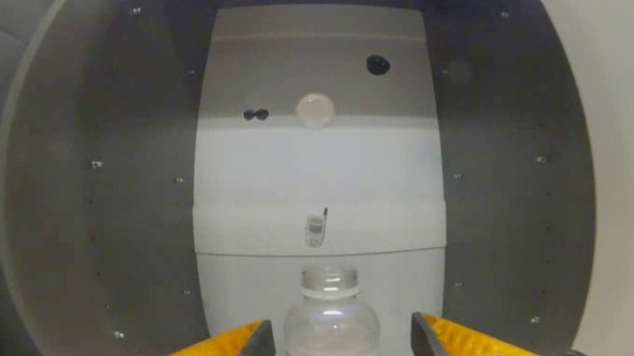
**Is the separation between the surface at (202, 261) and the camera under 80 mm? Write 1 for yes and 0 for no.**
0

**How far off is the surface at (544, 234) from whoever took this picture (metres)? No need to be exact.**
Roughly 0.11 m from the viewpoint.

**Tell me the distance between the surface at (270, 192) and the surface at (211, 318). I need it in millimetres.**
Just about 128 mm.

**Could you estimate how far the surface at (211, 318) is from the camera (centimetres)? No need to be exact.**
It's about 21 cm away.

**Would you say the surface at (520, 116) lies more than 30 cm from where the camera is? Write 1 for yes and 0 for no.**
0

